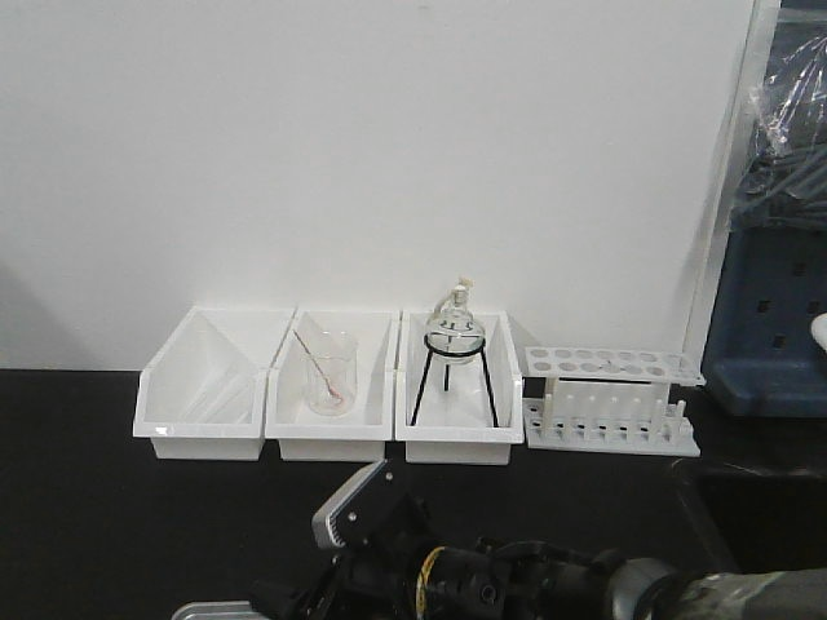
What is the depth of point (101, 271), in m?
0.946
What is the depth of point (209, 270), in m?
0.933
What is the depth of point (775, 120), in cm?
75.6
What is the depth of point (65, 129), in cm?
85.9
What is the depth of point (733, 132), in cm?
81.8
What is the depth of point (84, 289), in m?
0.959
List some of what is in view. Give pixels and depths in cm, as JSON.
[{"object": "black wire tripod stand", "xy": [481, 351], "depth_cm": 95.3}, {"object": "red stirring rod", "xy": [336, 394], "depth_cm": 92.1}, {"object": "small glass beaker in bin", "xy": [334, 355], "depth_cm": 96.5}, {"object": "clear plastic bag", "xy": [783, 185], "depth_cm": 76.2}, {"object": "white test tube rack", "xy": [602, 399], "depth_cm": 86.5}, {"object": "blue perforated crate", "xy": [764, 357], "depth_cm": 92.9}]
